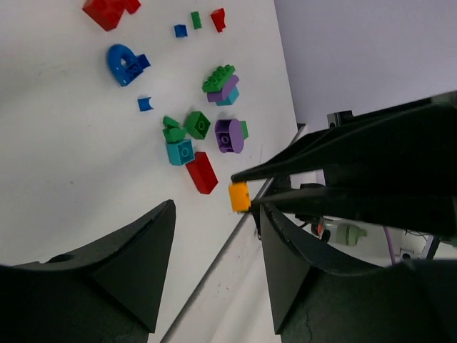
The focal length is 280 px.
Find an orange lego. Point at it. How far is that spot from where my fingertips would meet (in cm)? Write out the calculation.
Where the fingertips would meet: pixel (216, 206), depth ≈ 14.9 cm
Orange lego: pixel (240, 196), depth ≈ 17.1 cm
Forward = object depth − fingertip depth = 17.1 − 14.9 = 2.2 cm
Right of the fingertips ≈ 1.4 cm
Down from the fingertips ≈ -0.3 cm
Total distance = √(forward² + right² + down²) = √(2.2² + 1.4² + (-0.3)²) = 2.6 cm
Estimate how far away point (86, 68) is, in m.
0.298
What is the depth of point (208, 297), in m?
0.508
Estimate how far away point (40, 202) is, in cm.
27.1
